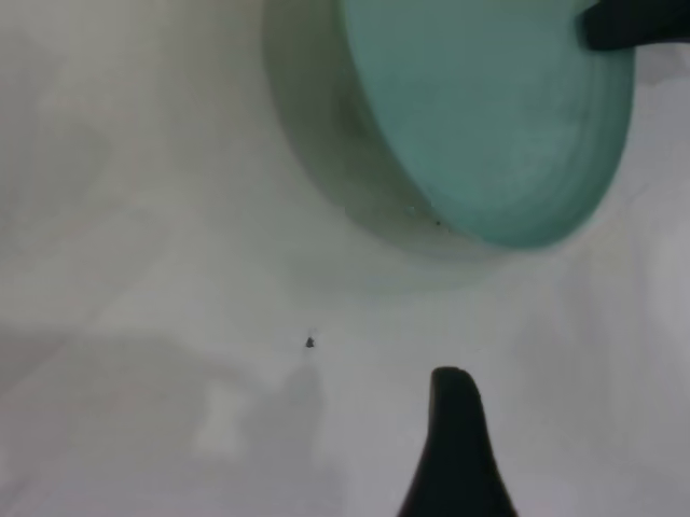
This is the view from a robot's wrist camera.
What depth does the camera see point (254,395) at? 12.1 inches
is point (188,246) further away than 5 inches from cam Yes
Please give distance of point (188,246) from point (254,395). 3.0 inches
